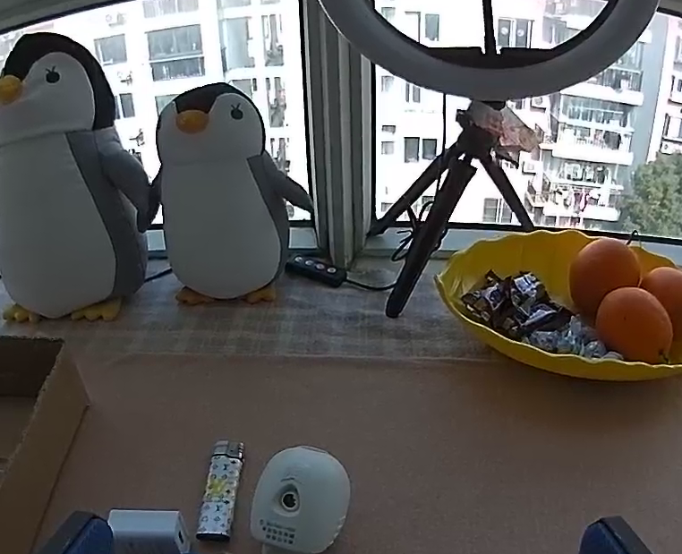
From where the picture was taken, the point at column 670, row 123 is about 57 centimetres away.
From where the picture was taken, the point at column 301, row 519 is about 28 centimetres away.
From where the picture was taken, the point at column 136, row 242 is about 55 centimetres away.
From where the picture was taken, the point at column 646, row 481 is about 34 centimetres away.
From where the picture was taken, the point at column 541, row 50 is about 40 centimetres away.
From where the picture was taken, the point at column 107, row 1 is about 50 centimetres away.
